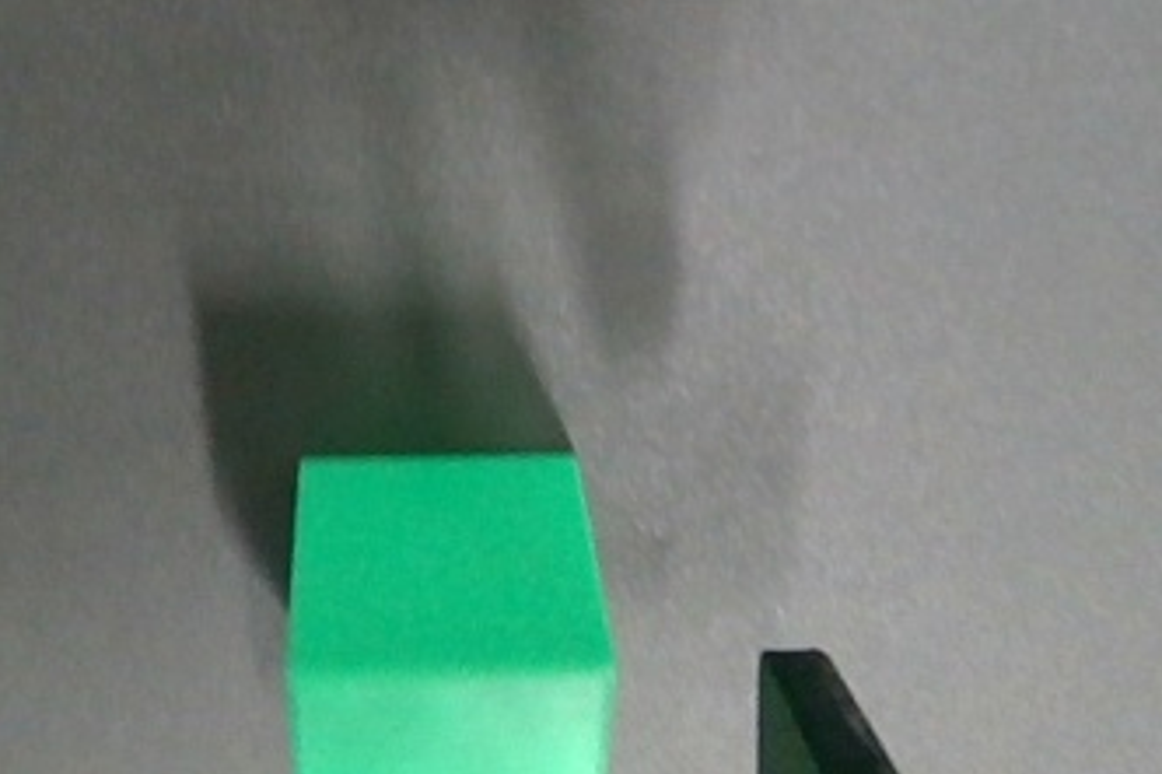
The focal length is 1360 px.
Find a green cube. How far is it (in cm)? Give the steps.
Position in the image: (453, 674)
Edges: (288, 668), (614, 668)
Size in the image = 614 − 288 = 326 px
Physical size ≈ 3.4 cm
Distance = focal length × physical size / size in the image = 1360 × 3.4 / 326 = 14.2 cm
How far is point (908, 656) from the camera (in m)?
0.192
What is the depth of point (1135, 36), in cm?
14.5
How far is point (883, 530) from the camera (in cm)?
18.0
